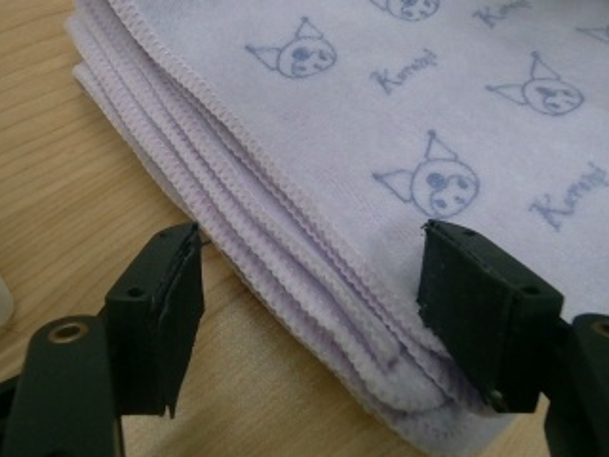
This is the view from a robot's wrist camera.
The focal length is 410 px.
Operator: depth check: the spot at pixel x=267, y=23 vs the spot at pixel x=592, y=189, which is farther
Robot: spot at pixel x=267, y=23
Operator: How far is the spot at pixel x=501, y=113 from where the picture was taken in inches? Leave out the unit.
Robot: 4.6
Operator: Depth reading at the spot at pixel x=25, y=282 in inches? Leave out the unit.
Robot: 4.4
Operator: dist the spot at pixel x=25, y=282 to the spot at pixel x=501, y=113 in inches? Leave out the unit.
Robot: 5.6
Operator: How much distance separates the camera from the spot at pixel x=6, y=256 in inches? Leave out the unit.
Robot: 4.5
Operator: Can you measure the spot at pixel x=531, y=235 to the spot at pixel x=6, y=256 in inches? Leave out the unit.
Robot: 5.6
